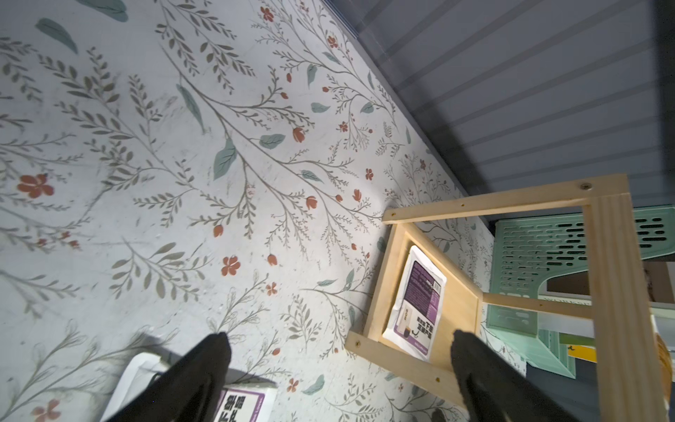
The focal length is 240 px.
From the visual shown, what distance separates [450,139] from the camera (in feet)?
1.567

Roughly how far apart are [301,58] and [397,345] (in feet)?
1.153

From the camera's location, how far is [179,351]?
0.595 feet

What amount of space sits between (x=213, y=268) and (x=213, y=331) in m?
0.047

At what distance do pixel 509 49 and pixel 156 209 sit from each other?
45.0cm

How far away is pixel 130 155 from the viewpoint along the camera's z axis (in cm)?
17.5

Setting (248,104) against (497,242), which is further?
(497,242)

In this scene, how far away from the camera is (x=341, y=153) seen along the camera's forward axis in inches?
12.14

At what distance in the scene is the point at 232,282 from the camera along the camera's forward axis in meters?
0.210

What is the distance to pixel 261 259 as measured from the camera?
0.228 metres

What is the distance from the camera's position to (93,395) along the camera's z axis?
15.1cm

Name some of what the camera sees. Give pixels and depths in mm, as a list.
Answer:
- loose pouch (241, 402): 194 mm

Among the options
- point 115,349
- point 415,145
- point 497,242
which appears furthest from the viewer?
point 497,242

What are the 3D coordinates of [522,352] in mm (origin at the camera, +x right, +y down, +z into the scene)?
(447, 321, 571)

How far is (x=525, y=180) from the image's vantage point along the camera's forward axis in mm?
487

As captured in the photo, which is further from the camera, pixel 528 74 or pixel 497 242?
pixel 497 242

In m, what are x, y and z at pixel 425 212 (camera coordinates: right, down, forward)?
(0.108, 0.002, 0.292)

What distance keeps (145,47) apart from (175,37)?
0.026 metres
